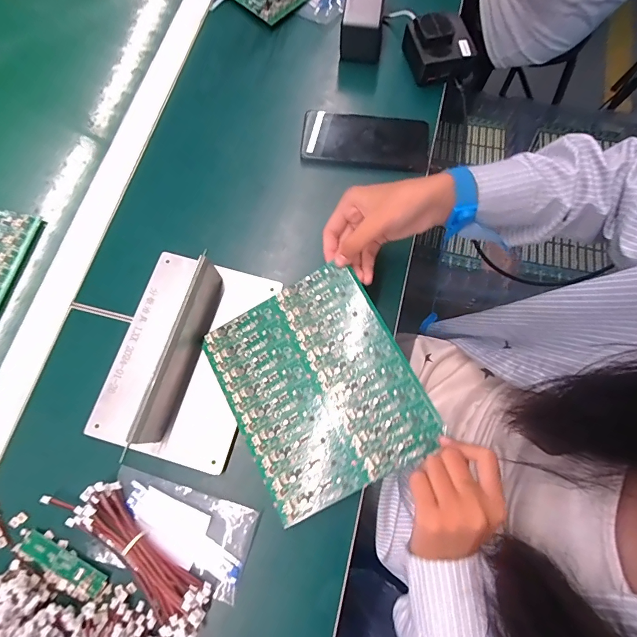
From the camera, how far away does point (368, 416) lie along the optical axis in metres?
0.345

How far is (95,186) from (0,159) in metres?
0.129

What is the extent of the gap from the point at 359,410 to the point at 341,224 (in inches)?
7.08

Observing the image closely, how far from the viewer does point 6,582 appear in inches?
12.87

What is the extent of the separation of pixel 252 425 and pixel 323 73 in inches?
17.63

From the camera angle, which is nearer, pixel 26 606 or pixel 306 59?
pixel 26 606

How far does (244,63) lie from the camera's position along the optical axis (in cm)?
48.2

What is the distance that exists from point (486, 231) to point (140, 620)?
0.463 meters

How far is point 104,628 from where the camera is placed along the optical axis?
1.062 ft

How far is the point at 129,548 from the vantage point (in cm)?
33.5

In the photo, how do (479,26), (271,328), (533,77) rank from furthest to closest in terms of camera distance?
(533,77)
(479,26)
(271,328)

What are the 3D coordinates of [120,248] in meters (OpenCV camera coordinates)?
(-0.233, -0.082, 0.443)

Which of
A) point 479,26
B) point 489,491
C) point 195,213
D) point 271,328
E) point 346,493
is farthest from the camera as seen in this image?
point 479,26

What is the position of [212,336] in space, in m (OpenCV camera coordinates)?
(-0.107, 0.018, 0.380)

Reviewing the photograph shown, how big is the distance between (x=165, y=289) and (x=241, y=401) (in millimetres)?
148

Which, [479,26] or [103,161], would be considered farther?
[479,26]

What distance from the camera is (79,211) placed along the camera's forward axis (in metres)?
0.443

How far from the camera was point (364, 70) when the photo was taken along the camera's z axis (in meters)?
0.490

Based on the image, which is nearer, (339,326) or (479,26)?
(339,326)

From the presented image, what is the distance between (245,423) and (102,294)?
0.219 metres

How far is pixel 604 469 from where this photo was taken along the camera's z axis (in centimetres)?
24.2

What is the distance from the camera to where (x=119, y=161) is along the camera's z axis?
46.9 cm

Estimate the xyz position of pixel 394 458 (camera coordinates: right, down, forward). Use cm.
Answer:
(6.8, 12.5, 33.5)
